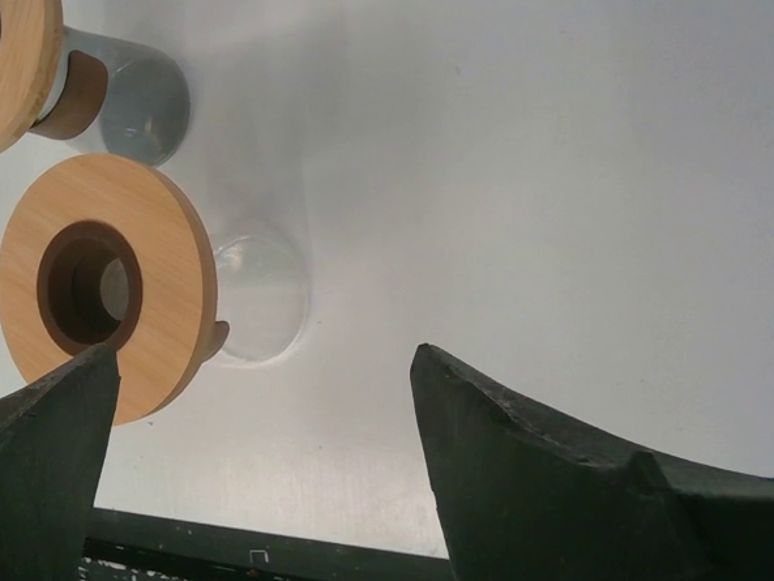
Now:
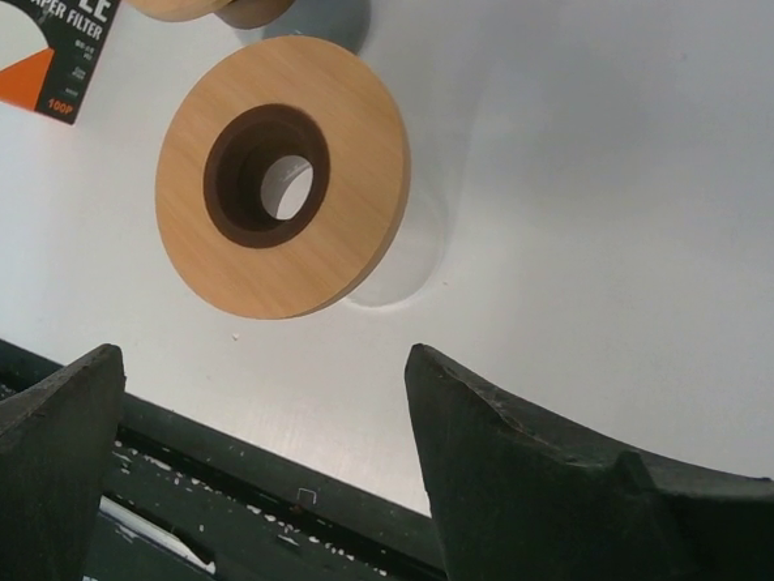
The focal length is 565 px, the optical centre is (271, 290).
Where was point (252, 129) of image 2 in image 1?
[67, 249]
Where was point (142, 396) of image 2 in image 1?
hidden
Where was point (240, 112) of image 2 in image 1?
[54, 235]
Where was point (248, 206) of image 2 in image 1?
[89, 316]
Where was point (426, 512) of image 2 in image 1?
[367, 543]
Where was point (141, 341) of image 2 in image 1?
hidden
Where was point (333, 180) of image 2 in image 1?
[145, 280]
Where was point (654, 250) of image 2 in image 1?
[484, 244]
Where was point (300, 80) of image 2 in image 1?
[96, 194]
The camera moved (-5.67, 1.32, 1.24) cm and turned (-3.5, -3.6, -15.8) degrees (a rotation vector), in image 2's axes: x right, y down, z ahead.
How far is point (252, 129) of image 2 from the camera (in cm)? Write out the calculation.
Same point in image 1: (67, 249)
Lens distortion: small
Without the rotation = (67, 249) rotated by (3.5, 3.6, 15.8) degrees = (127, 167)
Disparity in x = 127 - 252 = -125 px
Pixels from centre = 127 - 271 = -144 px
Depth = (focal length * move right - pixels from centre * move ahead) / disparity = (565 * (-5.67) - (-144) * 1.24) / (-125) = (-3203.55 - (-178.56)) / (-125) = -3024.99 / (-125) = 24.2 cm
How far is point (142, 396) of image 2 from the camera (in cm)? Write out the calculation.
Same point in image 1: hidden, so can't triangulate
Depth by eye ≈ 45.3 cm
